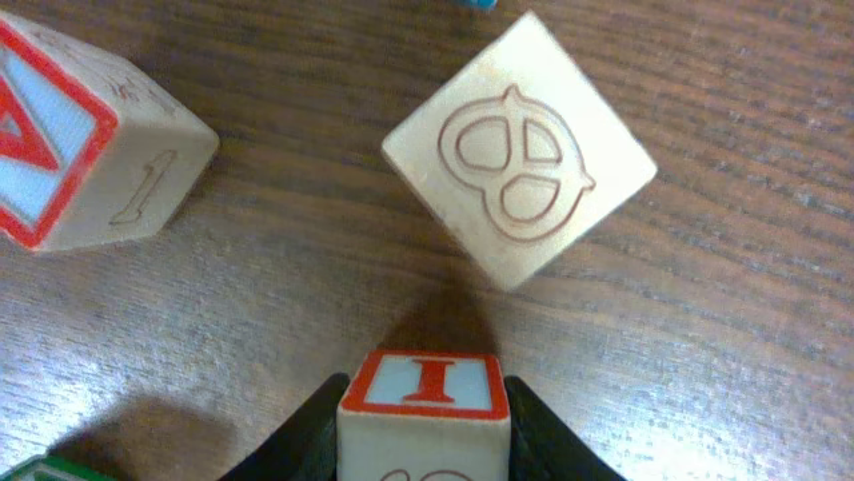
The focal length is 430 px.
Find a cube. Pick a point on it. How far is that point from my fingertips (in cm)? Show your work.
Where the fingertips would meet: pixel (422, 398), depth ≈ 9.5 cm
Cube: pixel (422, 408), depth ≈ 7.1 cm
Forward = object depth - fingertip depth = 7.1 - 9.5 = -2.4 cm
Right of the fingertips ≈ 0.0 cm
Down from the fingertips ≈ -0.7 cm
Total distance = √(forward² + right² + down²) = √((-2.4)² + 0.0² + (-0.7)²) = 2.5 cm
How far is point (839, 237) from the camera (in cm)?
9.3
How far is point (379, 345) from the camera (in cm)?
10.4
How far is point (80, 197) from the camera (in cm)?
7.5
